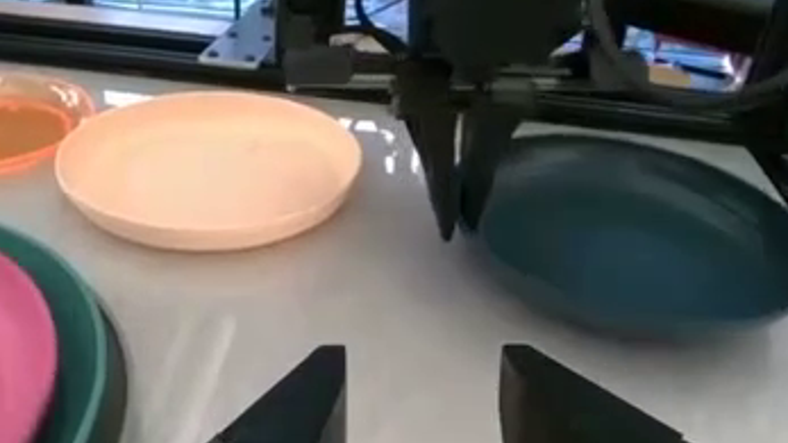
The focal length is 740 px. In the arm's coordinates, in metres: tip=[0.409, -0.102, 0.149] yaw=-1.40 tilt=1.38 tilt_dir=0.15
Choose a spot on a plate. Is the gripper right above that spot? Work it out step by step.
Plate: pixel (652, 239)
Spot straight below the gripper: below the picture
Gap right in the picture: about 0.180 m
Gap up in the picture: about 0.293 m
Picture right, in the arm's axes = (cos(yaw), sin(yaw)) = (cos(-1.40), sin(-1.40)) = (0.170, -0.985)
Picture up, in the arm's axes = (-sin(yaw), cos(yaw)) = (0.985, 0.170)
Move = gap right * picture right + gap up * picture up = 0.180 * (0.170, -0.985) + 0.293 * (0.985, 0.170) = (0.319, -0.127) m
New position = tip + move = (0.409, -0.102) + (0.319, -0.127) = (0.728, -0.229) m
Length of the move = sqrt(0.319^2 + (-0.127)^2) = 0.343 m
Lined up (within 0.02 m)? 0.343 >= 0.02, so no
